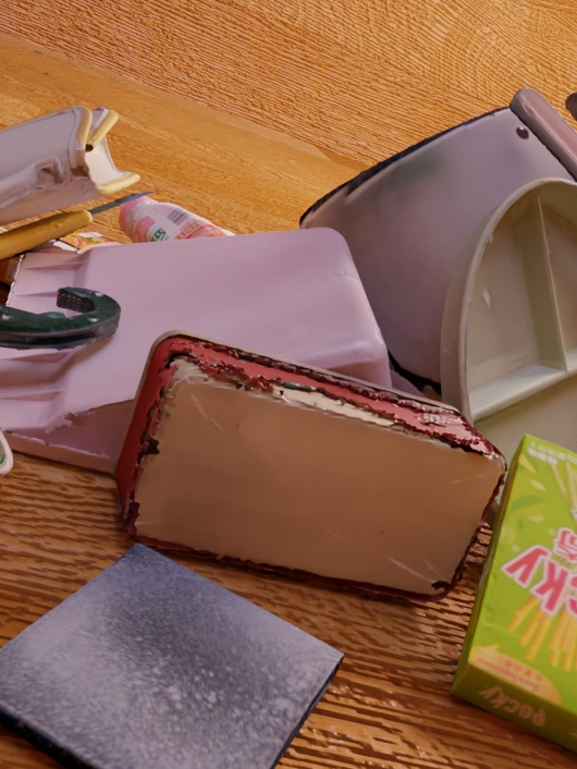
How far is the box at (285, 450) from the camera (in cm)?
45.7
